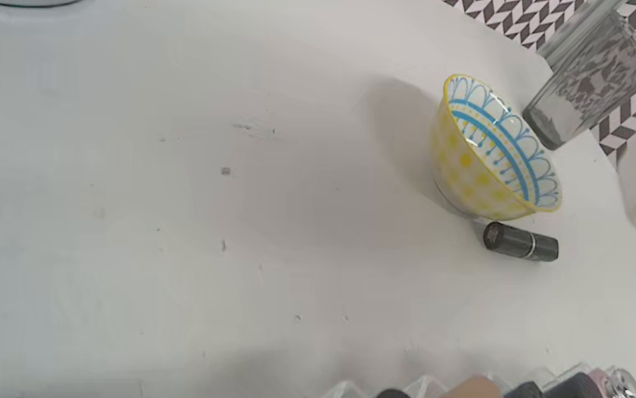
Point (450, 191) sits 39 cm from the camera.
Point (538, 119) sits 60 cm from the camera.
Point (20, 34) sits 28 cm from the camera.
